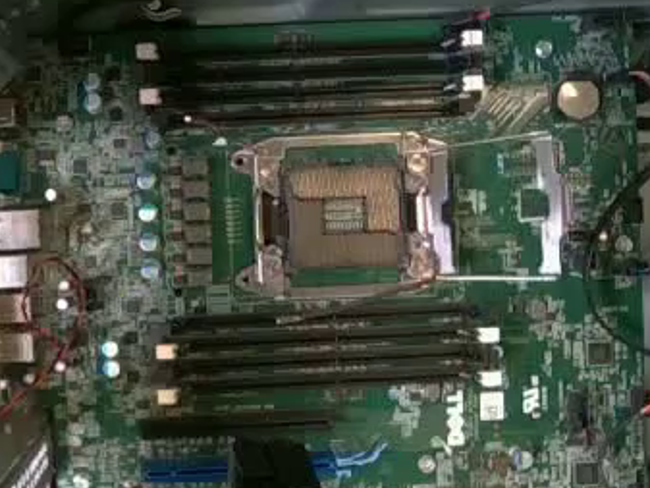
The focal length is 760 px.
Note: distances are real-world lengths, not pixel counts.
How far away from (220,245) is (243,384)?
0.219 feet

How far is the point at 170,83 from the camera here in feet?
1.135

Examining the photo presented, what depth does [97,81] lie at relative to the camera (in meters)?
0.339

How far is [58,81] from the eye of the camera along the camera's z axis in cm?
34.4

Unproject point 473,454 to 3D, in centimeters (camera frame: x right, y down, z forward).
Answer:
(7.0, 10.1, 37.8)

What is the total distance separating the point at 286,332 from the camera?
361 mm

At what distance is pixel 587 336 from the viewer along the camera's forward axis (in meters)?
0.383

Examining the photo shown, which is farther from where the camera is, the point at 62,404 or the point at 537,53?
the point at 537,53

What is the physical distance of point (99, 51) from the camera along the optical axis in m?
0.346

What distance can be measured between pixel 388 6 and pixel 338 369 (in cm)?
16.8

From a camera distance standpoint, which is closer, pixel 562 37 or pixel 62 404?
pixel 62 404

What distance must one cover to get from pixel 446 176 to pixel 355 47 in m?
0.074

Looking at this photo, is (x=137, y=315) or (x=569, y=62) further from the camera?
(x=569, y=62)

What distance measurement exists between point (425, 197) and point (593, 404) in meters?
0.129

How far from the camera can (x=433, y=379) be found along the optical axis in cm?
36.9

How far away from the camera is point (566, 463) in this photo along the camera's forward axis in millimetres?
384

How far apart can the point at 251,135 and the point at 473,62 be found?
0.346 feet

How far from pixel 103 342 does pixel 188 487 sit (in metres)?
0.081

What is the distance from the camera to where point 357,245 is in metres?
0.364

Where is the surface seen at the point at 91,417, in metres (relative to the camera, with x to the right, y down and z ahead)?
(-0.111, 0.083, 0.351)

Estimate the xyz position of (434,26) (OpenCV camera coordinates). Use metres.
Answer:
(0.050, -0.102, 0.365)
